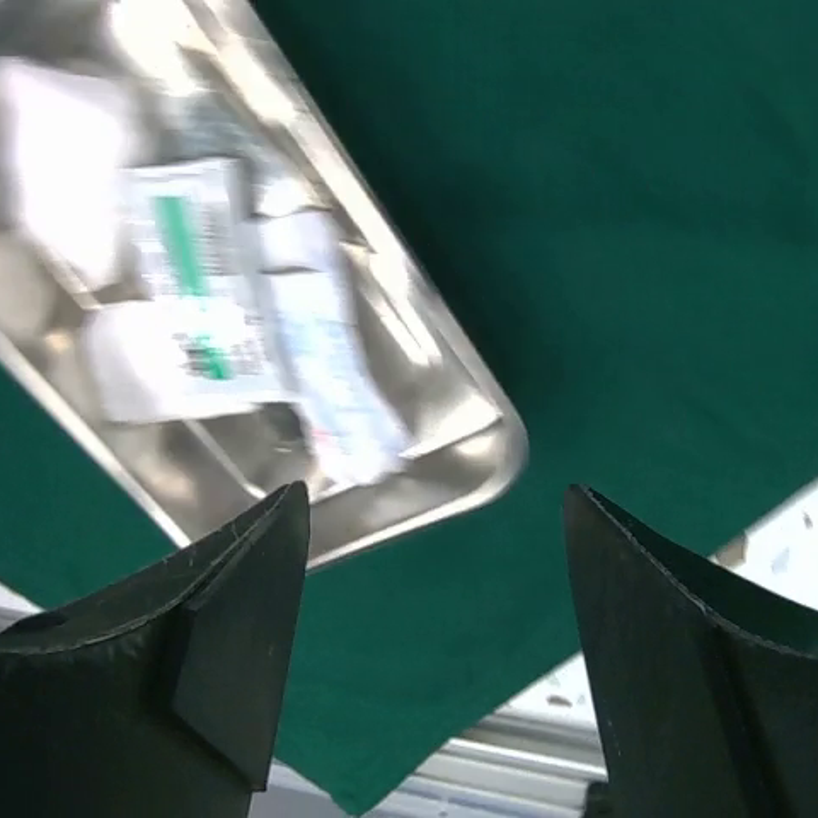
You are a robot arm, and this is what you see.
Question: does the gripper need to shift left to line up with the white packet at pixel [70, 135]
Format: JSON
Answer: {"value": true}

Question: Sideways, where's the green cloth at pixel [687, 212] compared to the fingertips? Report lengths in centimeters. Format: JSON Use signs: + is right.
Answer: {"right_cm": 8.1}

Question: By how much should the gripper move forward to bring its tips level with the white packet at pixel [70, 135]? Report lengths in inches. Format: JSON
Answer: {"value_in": 5.9}

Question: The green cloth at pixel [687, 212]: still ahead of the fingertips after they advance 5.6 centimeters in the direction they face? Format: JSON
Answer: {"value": true}

